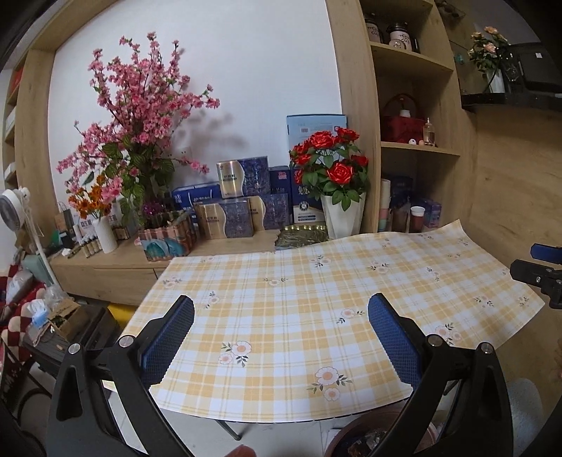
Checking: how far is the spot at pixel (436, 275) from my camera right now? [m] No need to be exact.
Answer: 0.50 meters
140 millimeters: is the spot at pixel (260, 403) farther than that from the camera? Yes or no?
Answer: Yes
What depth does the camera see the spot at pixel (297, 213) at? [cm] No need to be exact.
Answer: 100 centimeters
